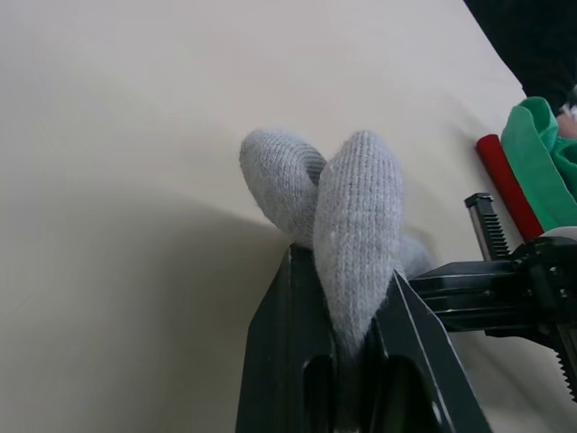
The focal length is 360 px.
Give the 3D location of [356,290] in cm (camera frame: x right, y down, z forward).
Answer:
(1.2, 1.3, 6.1)

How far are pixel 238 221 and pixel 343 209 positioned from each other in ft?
0.233

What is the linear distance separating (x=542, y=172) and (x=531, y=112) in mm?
77

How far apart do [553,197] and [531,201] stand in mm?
16

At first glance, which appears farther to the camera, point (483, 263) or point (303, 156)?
point (483, 263)

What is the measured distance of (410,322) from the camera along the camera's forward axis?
58mm

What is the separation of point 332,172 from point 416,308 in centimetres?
2.9

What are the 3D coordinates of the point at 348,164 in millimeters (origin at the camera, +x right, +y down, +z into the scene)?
(12, -10, 67)

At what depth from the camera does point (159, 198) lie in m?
0.118

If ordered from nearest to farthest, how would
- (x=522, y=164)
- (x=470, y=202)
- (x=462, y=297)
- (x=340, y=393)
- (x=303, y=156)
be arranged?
(x=340, y=393) < (x=303, y=156) < (x=462, y=297) < (x=470, y=202) < (x=522, y=164)

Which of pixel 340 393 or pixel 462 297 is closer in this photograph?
pixel 340 393

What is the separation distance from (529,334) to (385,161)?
131 millimetres

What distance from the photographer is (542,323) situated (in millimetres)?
142

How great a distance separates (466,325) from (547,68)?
39.43 inches

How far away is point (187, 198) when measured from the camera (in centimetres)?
12.3

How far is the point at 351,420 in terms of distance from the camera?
6.2cm

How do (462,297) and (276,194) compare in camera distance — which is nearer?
(276,194)

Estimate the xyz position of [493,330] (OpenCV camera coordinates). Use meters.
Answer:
(0.083, 0.046, 0.140)

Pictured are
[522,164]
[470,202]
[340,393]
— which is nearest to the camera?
[340,393]

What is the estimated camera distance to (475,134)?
333 millimetres

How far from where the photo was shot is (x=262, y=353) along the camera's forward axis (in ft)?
0.182

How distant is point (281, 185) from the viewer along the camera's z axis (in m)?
0.079

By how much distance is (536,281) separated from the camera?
14.2cm
